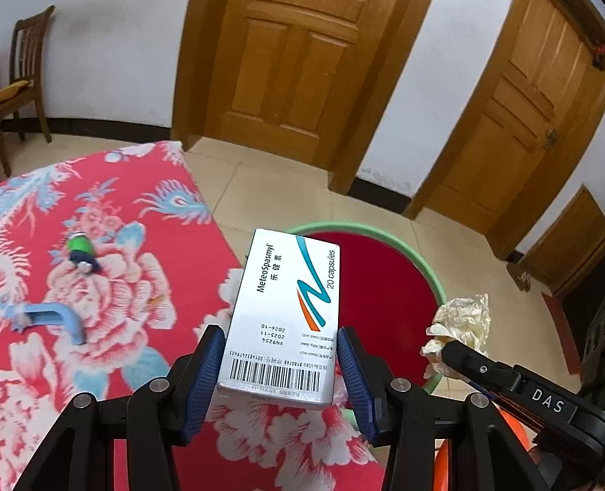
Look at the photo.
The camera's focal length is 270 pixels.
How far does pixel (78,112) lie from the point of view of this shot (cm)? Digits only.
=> 108.6
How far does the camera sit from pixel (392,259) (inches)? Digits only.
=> 13.8
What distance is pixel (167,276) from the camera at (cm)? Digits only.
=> 19.6
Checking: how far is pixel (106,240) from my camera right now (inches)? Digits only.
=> 7.8
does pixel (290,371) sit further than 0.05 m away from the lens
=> yep
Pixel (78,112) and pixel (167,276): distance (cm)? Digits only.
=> 172.3
